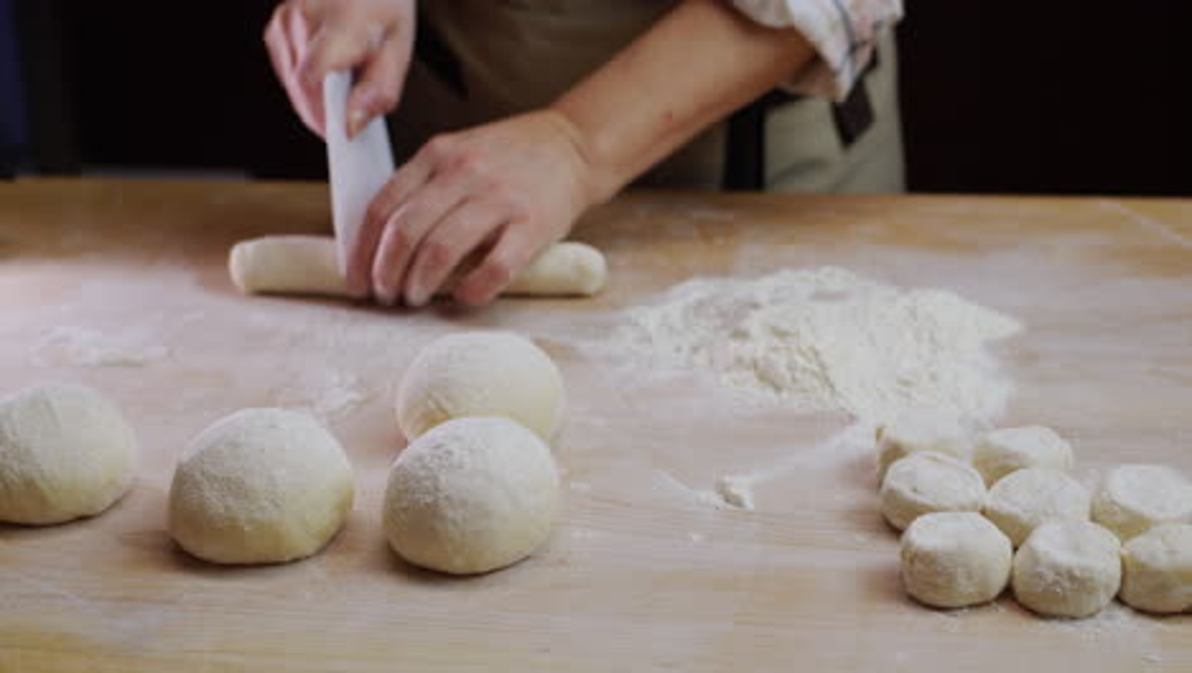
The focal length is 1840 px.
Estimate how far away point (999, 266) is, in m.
1.24
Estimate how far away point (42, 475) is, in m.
0.93
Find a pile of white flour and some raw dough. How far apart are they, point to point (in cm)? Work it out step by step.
Pile of white flour: at (831, 340), depth: about 109.4 cm
Raw dough: at (324, 271), depth: about 119.5 cm
Offset in the image plane: about 31.9 cm
Depth offset = 119.5 - 109.4 = 10.1 cm
Distance = sqrt(offset in the image plane^2 + depth offset^2) = sqrt(31.9^2 + 10.1^2) = 33.5 cm
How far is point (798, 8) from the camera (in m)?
1.22
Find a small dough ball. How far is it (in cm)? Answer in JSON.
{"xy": [261, 488], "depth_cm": 91.6}
